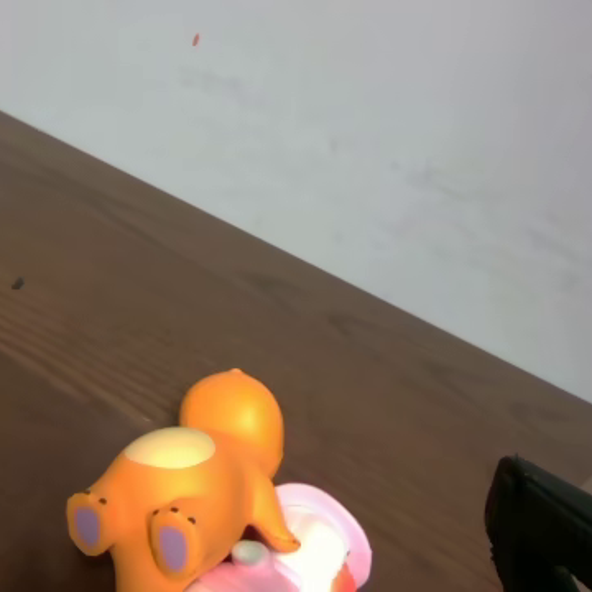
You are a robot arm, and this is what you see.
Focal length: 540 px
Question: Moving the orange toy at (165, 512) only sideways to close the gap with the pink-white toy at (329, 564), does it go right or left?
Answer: Right

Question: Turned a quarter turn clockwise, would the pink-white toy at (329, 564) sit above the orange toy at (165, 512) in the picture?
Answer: No

